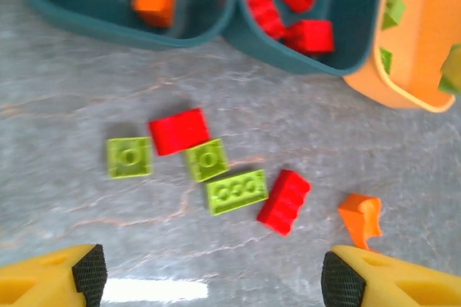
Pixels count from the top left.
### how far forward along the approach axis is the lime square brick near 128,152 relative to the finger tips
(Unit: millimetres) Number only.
162

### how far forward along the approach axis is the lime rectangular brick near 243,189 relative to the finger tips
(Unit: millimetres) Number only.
199

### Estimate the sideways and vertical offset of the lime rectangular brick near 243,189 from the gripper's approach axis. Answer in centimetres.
right: 3.0, down: 11.2

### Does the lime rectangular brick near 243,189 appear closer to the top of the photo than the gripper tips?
yes

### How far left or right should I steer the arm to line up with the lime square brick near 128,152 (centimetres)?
left: 6.9

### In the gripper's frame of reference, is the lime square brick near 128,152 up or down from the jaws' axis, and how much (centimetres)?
down: 5.1

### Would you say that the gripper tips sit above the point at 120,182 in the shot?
no

